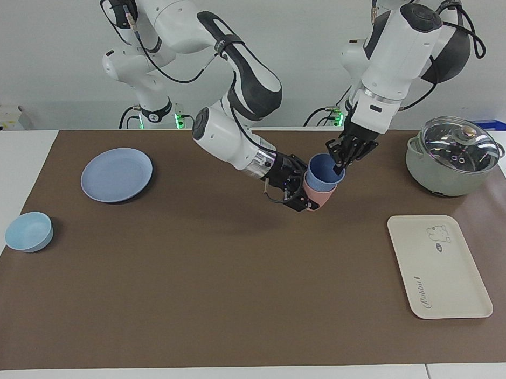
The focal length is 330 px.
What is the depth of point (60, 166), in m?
1.123
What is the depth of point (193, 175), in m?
1.113
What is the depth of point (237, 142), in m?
0.672
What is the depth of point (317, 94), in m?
1.909
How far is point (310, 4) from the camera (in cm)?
149.1
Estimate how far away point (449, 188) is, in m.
1.035
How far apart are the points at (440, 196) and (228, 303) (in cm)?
75.1
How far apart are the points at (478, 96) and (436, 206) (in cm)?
130.7
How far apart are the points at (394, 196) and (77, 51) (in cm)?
160.2
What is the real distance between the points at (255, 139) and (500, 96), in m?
1.958
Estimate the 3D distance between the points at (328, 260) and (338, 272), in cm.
4.1
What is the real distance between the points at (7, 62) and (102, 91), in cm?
44.1
